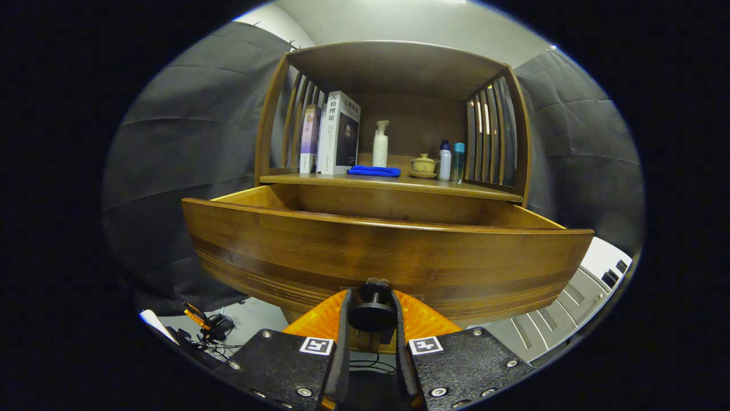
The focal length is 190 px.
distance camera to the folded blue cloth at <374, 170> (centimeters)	49.8
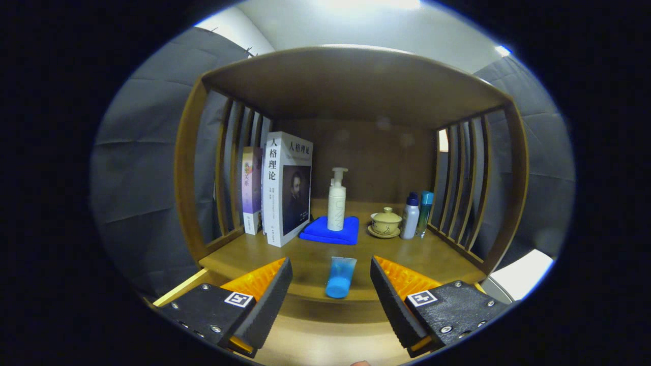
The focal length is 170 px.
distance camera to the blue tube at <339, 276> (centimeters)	19.7
